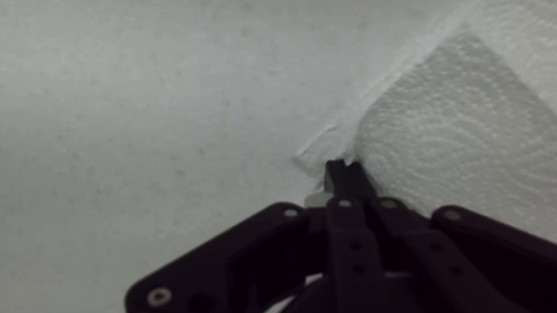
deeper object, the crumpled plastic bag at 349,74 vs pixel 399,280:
not visible
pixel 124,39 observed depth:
183 mm
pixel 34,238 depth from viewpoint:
240 mm
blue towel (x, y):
no blue towel in this image
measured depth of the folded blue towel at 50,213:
not in the image
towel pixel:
465,128
